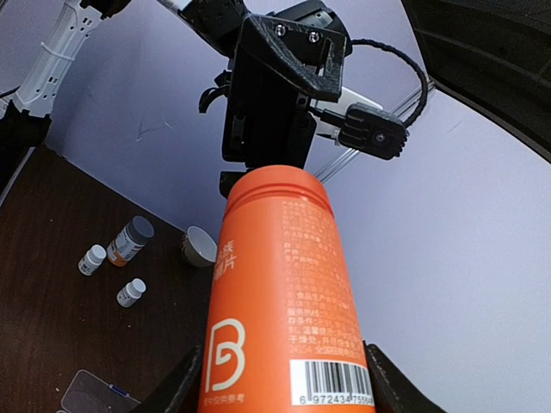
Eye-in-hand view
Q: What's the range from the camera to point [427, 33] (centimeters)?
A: 264.2cm
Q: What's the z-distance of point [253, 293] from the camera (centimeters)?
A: 7.8cm
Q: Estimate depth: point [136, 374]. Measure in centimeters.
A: 38.2cm
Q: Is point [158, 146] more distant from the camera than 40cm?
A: Yes
